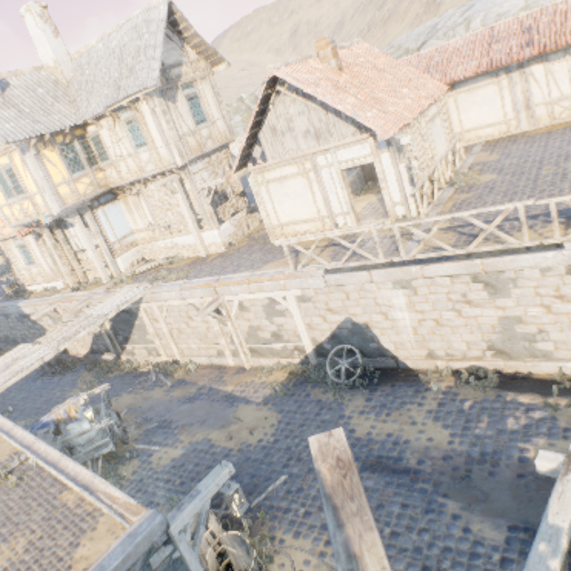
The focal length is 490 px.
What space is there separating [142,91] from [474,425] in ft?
51.0

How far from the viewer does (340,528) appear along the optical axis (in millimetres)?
2797

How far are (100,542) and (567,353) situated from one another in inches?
436

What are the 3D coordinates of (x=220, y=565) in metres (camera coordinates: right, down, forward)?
(-1.42, 5.96, 10.57)

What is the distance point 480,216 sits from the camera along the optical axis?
1481 cm

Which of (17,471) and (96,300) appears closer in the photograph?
(17,471)

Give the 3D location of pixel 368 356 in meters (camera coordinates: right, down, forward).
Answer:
(2.48, 2.14, 15.40)

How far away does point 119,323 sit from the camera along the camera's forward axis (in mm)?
21019

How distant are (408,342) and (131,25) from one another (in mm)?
16304

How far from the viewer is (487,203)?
51.1ft

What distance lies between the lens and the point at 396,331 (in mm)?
14490

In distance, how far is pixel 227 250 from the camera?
68.8 ft

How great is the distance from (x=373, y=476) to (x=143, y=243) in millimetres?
15985

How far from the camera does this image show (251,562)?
391 inches

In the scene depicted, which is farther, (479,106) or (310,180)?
(479,106)

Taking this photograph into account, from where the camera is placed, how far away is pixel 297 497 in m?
11.7

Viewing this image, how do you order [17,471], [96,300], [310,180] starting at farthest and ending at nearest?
[96,300], [310,180], [17,471]

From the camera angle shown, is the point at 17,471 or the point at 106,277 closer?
the point at 17,471

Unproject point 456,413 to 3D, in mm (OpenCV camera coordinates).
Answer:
(4148, 3128, 12609)

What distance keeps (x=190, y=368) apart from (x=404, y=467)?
33.1ft

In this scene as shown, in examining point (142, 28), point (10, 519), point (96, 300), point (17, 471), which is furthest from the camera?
point (96, 300)

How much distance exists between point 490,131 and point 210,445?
59.6ft

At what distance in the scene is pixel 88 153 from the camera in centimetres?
2088
